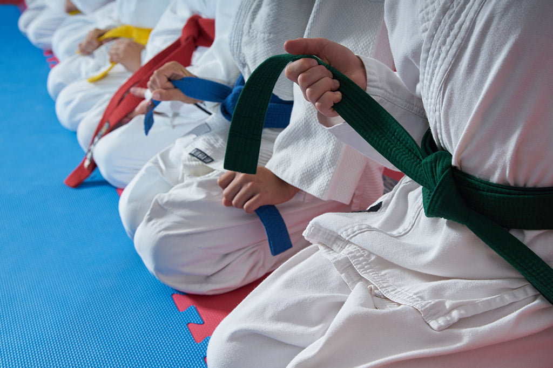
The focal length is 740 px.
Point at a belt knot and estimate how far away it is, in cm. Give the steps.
Location: (442, 189)
Opposite edges: (432, 153), (450, 219)
Apparent size = √((450 - 432)² + (219 - 153)²) = 68 px
Real size ≈ 6.5 cm
Depth = focal length × real size / apparent size = 740 × 6.5 / 68 = 70.7 cm
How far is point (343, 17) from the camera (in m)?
0.898
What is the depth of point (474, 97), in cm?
68.3
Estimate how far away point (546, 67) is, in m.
0.650
